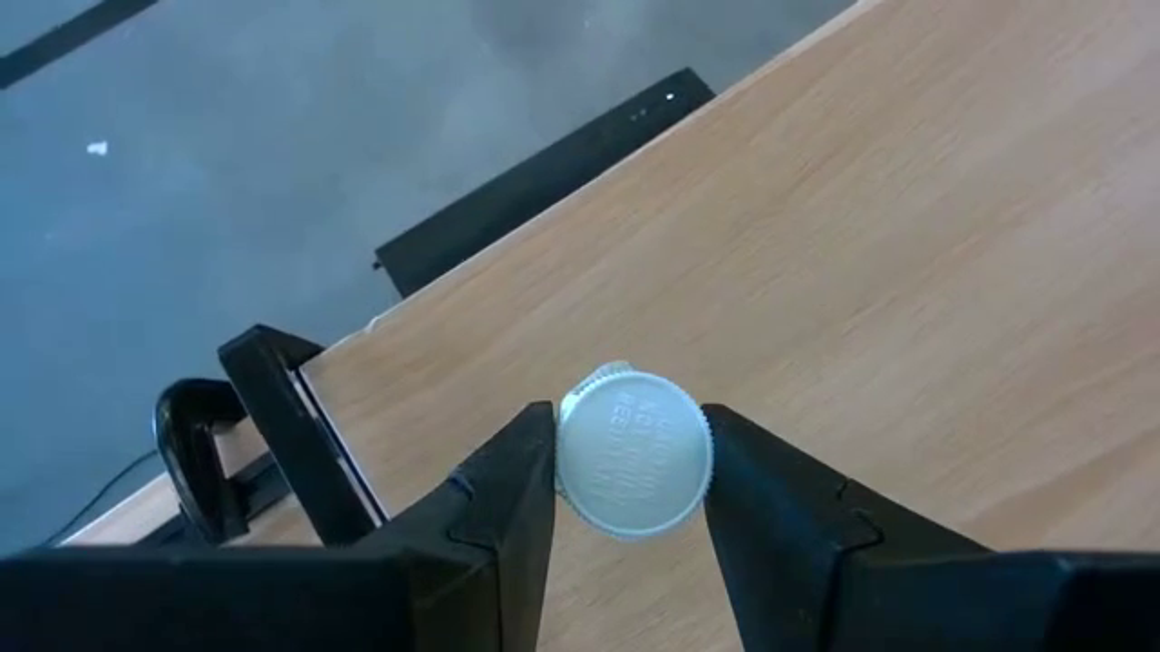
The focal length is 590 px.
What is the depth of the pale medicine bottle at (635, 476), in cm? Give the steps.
True span ~ 2.6 cm
Opposite edges: (635, 370), (635, 536)
Apparent span = 536 - 370 = 166 px
Depth = focal length * true span / apparent span = 590 * 2.6 / 166 = 9.2 cm
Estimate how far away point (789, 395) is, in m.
0.157
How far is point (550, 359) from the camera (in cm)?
15.9
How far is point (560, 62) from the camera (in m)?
1.038
